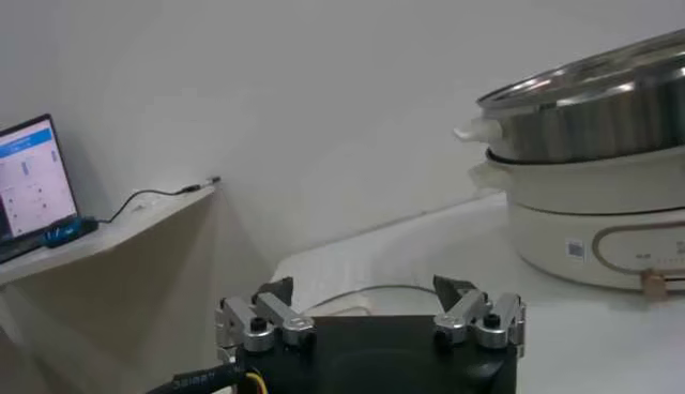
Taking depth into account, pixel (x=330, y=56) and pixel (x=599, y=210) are 54.8 cm apart.
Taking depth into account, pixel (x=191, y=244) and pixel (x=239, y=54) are 44.8 cm apart.
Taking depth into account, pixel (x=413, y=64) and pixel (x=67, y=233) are 68.2 cm apart.
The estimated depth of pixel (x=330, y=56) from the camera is 70.3 cm.
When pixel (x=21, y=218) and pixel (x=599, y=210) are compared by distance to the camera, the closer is pixel (x=599, y=210).
